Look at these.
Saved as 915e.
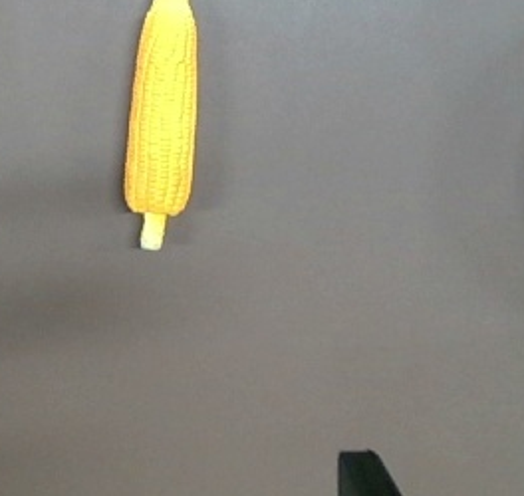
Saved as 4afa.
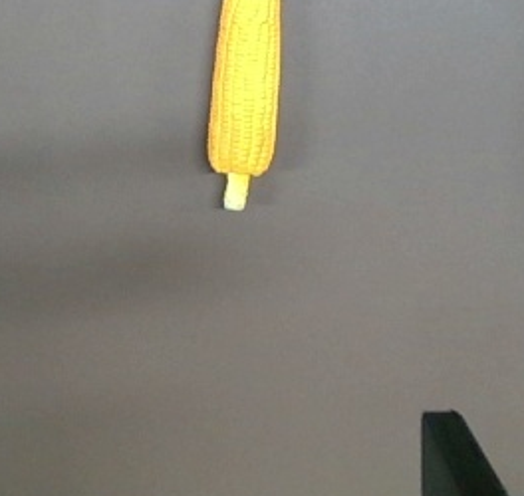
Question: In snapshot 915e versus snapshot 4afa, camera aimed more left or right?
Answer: Right

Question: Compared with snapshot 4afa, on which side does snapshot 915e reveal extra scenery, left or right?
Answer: Right

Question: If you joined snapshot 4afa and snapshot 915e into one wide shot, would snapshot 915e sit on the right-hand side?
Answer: Yes

